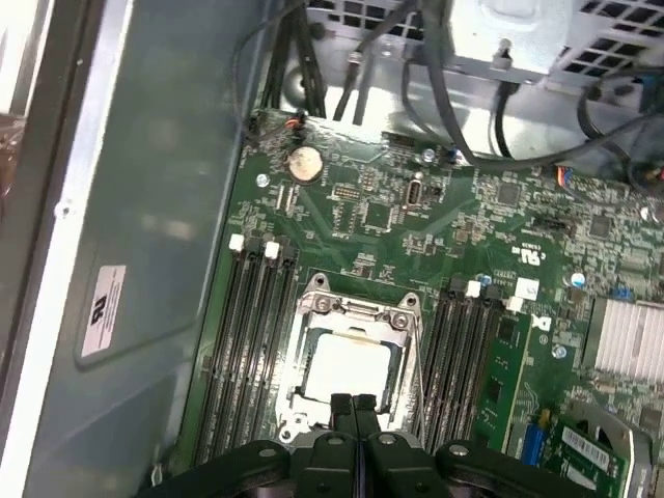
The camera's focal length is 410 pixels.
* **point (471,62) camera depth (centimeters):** 17
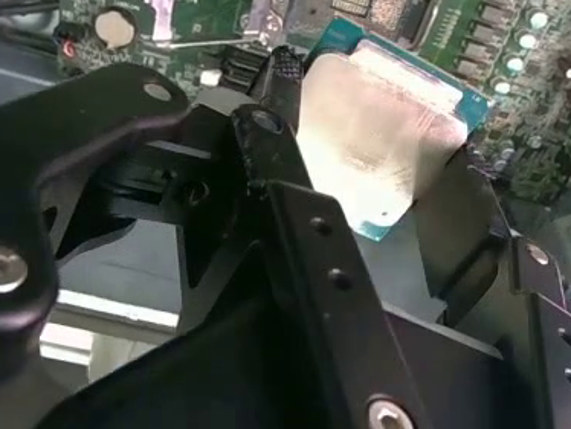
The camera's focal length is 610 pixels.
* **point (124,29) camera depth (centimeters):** 31
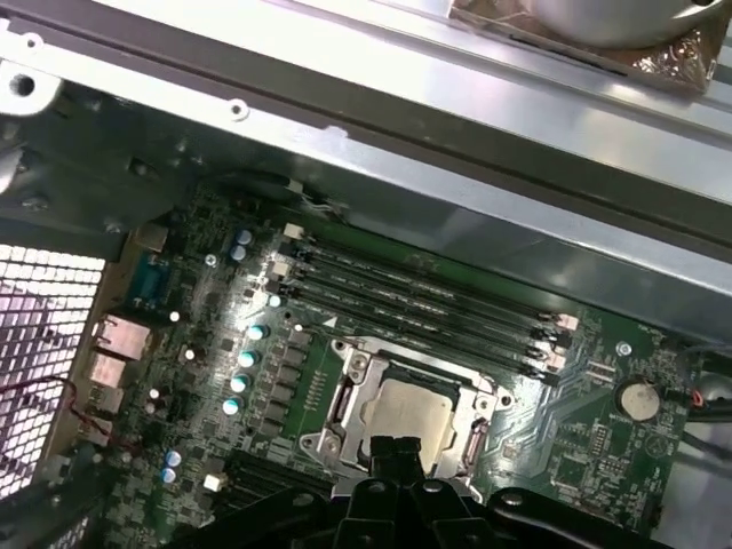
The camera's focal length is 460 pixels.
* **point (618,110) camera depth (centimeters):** 27
